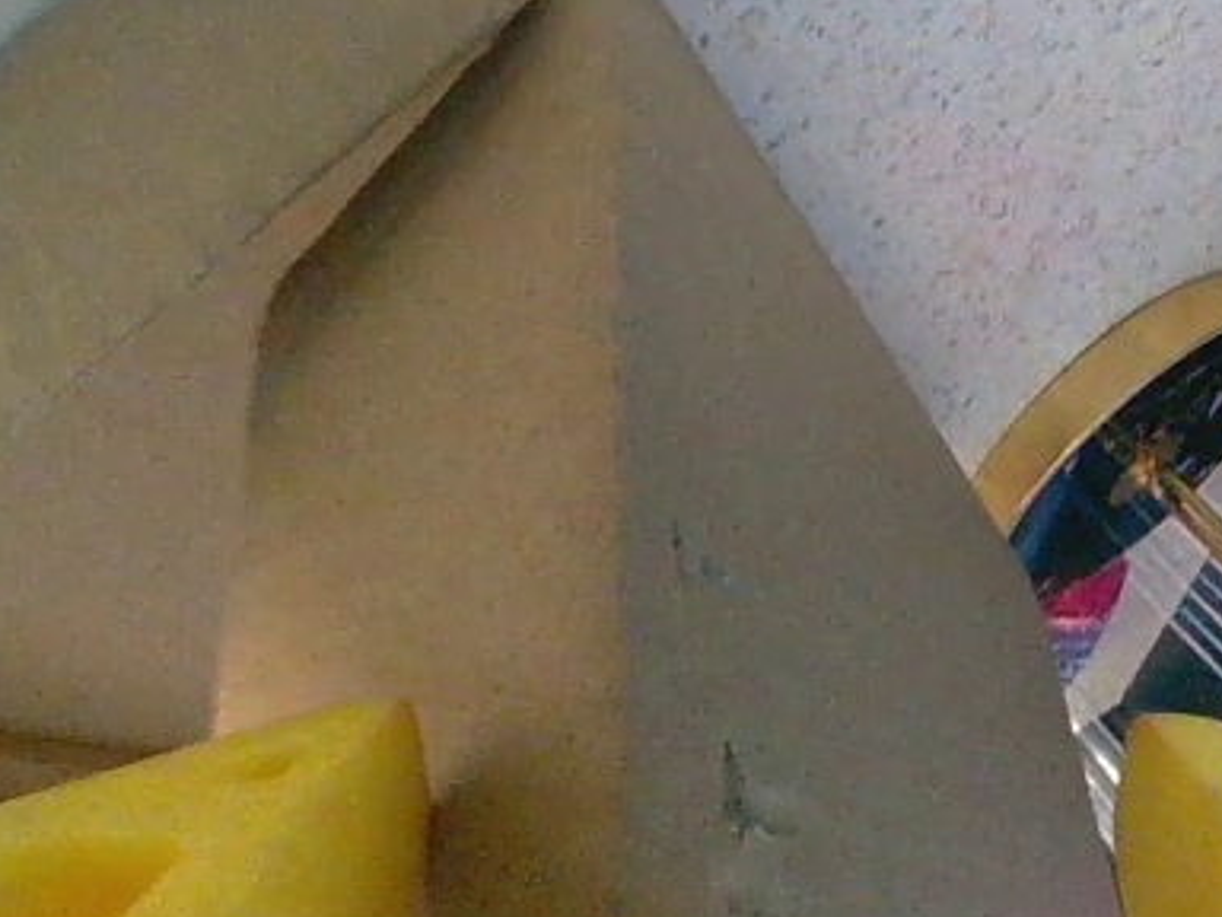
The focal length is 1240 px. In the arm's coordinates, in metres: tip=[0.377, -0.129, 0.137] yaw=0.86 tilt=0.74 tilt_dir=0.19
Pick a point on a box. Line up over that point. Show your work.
Box: pixel (628, 609)
Going straight down, the gripper lands at: (566, 486)
Offset right in the picture ≈ -0.002 m
Offset up in the picture ≈ 0.006 m, after correcting for the viewing angle (in raw pixels, the point is below the landing spot)
Picture right, in the arm's axes = (cos(yaw), sin(yaw)) = (cos(0.86), sin(0.86)) = (0.652, 0.758)
Picture up, in the arm's axes = (-sin(yaw), cos(yaw)) = (-0.758, 0.652)
Move = offset right × picture right + offset up × picture up = -0.002 × (0.652, 0.758) + 0.006 × (-0.758, 0.652) = (-0.006, 0.002) m
Target = tip + move = (0.377, -0.129) + (-0.006, 0.002) = (0.371, -0.127) m
Distance to move = √((-0.006)² + 0.002²) = 0.006 m
Lined up before moving (within 0.02 m)? 0.006 < 0.02, so yes
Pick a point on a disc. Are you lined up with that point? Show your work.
Disc: pixel (1156, 396)
Going straight down, the gripper lands at: (566, 486)
Offset right in the picture ≈ 0.223 m
Offset up in the picture ≈ -0.246 m, after correcting for the viewing angle (in raw pixels, the point is above the landing spot)
Picture right, in the arm's axes = (cos(yaw), sin(yaw)) = (cos(0.86), sin(0.86)) = (0.652, 0.758)
Picture up, in the arm's axes = (-sin(yaw), cos(yaw)) = (-0.758, 0.652)
Move = offset right × picture right + offset up × picture up = 0.223 × (0.652, 0.758) + (-0.246) × (-0.758, 0.652) = (0.332, 0.009) m
Target = tip + move = (0.377, -0.129) + (0.332, 0.009) = (0.709, -0.120) m
Distance to move = √(0.332² + 0.009²) = 0.332 m
Lined up (within 0.02 m)? 0.332 ≥ 0.02, so no
